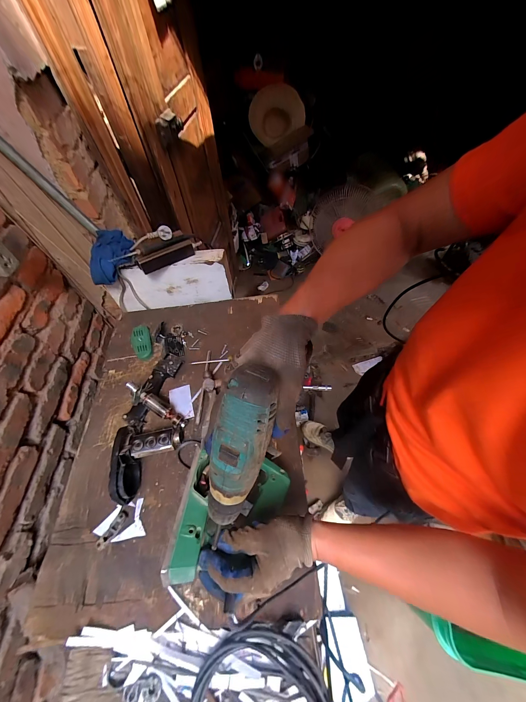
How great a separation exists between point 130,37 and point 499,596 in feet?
4.339

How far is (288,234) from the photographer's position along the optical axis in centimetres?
183.6

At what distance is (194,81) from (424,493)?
5.532ft

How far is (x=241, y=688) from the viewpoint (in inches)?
14.08

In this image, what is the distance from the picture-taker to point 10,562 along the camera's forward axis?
539 millimetres

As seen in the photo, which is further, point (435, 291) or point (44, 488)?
point (435, 291)

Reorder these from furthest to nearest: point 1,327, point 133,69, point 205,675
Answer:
point 133,69, point 1,327, point 205,675

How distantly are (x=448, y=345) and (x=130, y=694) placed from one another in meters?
0.644

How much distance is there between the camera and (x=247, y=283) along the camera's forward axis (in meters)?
1.876

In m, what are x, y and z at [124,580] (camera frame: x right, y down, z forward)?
(-0.233, 0.386, 0.427)

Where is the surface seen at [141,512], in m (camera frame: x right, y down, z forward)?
(-0.230, 0.305, 0.479)

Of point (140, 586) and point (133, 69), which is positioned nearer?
point (140, 586)

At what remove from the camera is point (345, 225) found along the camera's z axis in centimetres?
138.9

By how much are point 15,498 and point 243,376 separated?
0.721 metres

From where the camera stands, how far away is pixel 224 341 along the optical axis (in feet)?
2.200

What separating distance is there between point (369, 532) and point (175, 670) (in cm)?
35.3

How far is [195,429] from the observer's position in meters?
0.555

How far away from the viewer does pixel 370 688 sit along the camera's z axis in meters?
0.870

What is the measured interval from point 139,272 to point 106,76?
56.7cm

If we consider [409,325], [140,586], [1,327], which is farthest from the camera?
[409,325]

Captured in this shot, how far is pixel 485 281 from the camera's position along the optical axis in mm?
251

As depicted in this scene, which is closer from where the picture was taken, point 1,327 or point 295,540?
point 295,540

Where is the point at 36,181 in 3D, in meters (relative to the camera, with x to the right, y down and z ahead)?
(-0.519, -0.388, 0.580)
